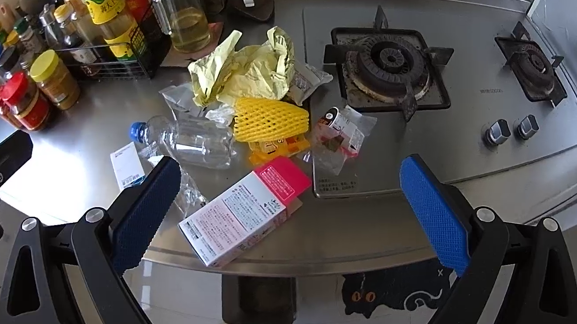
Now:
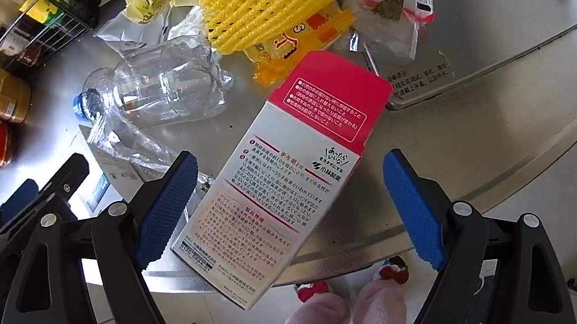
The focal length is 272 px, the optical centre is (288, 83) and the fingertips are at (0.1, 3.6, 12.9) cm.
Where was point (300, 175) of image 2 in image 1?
[256, 207]
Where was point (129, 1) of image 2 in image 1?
[196, 91]
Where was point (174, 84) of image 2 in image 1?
[207, 146]
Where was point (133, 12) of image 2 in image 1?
[198, 99]
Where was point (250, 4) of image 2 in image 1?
[259, 123]
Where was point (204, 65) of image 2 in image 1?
[226, 142]
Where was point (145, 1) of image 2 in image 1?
[205, 95]
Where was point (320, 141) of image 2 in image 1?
[270, 195]
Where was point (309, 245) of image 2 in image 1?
[248, 254]
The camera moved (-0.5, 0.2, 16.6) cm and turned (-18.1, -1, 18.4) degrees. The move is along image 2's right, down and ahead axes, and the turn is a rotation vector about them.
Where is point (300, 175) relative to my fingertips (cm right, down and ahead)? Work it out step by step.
In image 1: (256, 207)
Lens distortion: too large to triangulate
Estimated depth ~ 12.7 cm
Right of the camera ~ 0.6 cm
Down from the camera ~ 4.5 cm
From the fingertips = (right, down, depth) - fingertips = (0.6, 4.5, 12.7) - (0.1, 3.6, 12.9) = (0.5, 0.9, -0.2) cm
If I closed now, would that point be between the fingertips? yes
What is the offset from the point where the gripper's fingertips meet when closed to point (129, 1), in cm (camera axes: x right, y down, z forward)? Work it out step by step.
In image 1: (196, 91)
Lens distortion: too large to triangulate
Estimated depth ~ 17.3 cm
Right of the camera ~ -12.1 cm
Down from the camera ~ -6.2 cm
From the fingertips = (right, down, depth) - fingertips = (-12.1, -6.2, 17.3) - (0.1, 3.6, 12.9) = (-12.2, -9.8, 4.4) cm
If I closed now, would that point be between the fingertips? no
